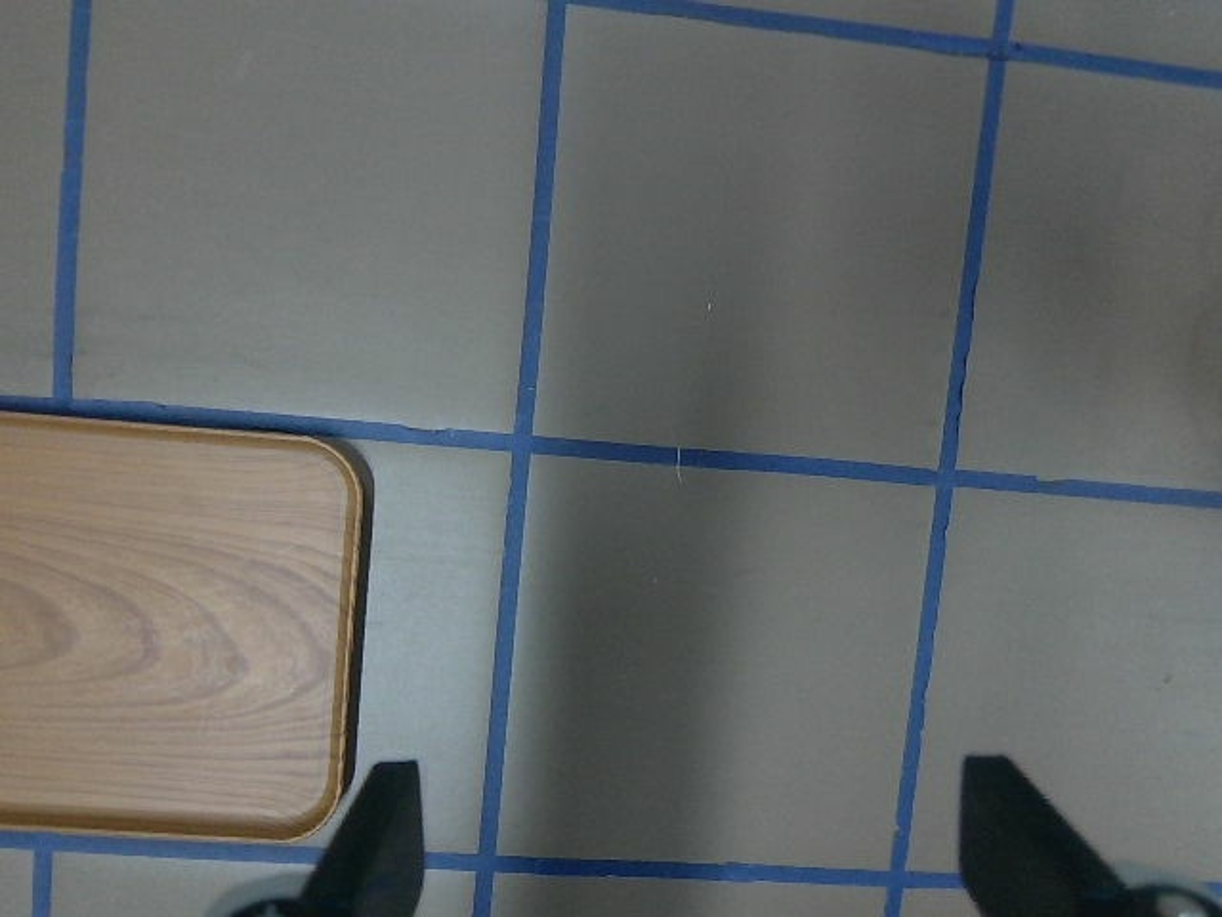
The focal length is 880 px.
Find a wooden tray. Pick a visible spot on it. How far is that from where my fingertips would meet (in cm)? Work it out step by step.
Where the fingertips would meet: pixel (684, 779), depth: about 16.0 cm
Wooden tray: pixel (180, 564), depth: about 47.5 cm
Forward = object depth - fingertip depth = 47.5 - 16.0 = 31.5 cm
Right of the fingertips: about -24.8 cm
Down from the fingertips: about -0.1 cm
Distance = sqrt(forward^2 + right^2 + down^2) = sqrt(31.5^2 + (-24.8)^2 + (-0.1)^2) = 40.1 cm
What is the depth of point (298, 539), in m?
0.48
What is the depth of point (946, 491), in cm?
50.6
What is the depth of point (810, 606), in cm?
50.5
